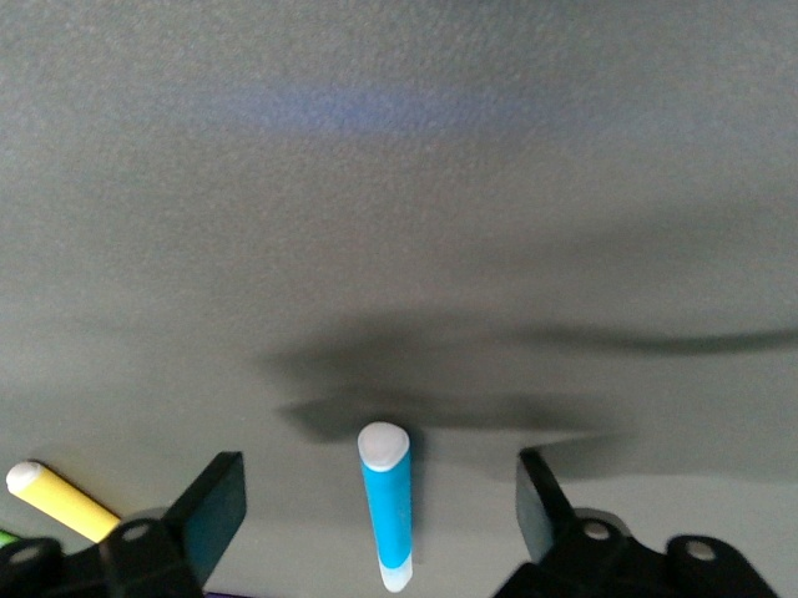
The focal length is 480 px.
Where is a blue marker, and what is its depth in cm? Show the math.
Position in the image: (388, 505)
Opposite edges: (369, 509), (412, 503)
Size in the image = sqrt((412 - 369)**2 + (509 - 503)**2) = 43 px
Physical size ~ 1.4 cm
Distance = focal length * physical size / size in the image = 480 * 1.4 / 43 = 15.6 cm
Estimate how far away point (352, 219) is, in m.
0.09
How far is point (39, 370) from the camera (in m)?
0.16
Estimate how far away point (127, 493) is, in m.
0.24
